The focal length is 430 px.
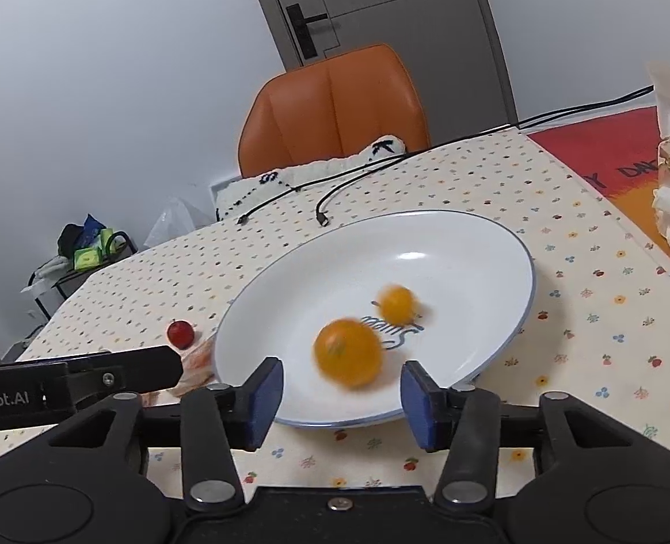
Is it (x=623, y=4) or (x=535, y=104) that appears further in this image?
(x=535, y=104)

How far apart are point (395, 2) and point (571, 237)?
5.193ft

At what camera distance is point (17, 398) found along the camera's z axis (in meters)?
0.109

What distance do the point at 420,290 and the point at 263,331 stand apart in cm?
11.7

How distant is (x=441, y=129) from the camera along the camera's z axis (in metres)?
1.745

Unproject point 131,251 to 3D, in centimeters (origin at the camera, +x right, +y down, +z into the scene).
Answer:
(-100.5, -10.1, 195.9)

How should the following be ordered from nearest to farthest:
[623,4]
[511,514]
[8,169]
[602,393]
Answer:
[511,514] < [602,393] < [623,4] < [8,169]

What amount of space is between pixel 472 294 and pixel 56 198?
7.300 feet

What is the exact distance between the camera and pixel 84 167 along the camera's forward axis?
1.785 m

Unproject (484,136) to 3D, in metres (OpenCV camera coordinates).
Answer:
(0.208, -0.189, 0.553)

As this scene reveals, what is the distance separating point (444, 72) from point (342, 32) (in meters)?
0.454

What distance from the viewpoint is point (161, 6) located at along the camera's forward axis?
1.454 meters

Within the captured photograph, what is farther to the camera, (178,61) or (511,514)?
(178,61)

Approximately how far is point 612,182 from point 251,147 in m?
0.839

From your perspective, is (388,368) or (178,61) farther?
(178,61)

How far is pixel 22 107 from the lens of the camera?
5.245 feet

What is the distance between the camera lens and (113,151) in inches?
69.32

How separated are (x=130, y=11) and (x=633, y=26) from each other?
72.02 inches

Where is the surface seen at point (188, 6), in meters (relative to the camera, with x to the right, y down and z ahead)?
(-0.613, -1.100, 1.463)

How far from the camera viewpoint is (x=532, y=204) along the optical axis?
1.184ft

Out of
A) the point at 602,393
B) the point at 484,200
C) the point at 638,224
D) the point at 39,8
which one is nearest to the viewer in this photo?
the point at 602,393

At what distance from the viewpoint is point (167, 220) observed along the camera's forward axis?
1681 millimetres

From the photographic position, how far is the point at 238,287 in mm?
424
